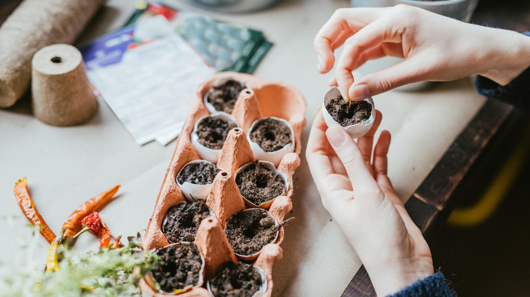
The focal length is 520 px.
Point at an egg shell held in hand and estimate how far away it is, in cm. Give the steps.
Pixel: (350, 128)
Edges: (323, 100), (369, 129)
Size in pixels = √((369 - 323)² + (129 - 100)²) = 54 px
Real size ≈ 4.1 cm
Depth = focal length × real size / size in pixels = 520 × 4.1 / 54 = 39.5 cm
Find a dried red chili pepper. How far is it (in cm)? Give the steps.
Pixel: (31, 209)
Edges: (15, 183), (51, 243)
Size in pixels = √((51 - 15)² + (243 - 183)²) = 70 px
Real size ≈ 5.5 cm
Depth = focal length × real size / size in pixels = 520 × 5.5 / 70 = 40.9 cm
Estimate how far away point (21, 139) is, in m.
0.47
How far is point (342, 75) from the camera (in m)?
0.39
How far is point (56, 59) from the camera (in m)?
0.45
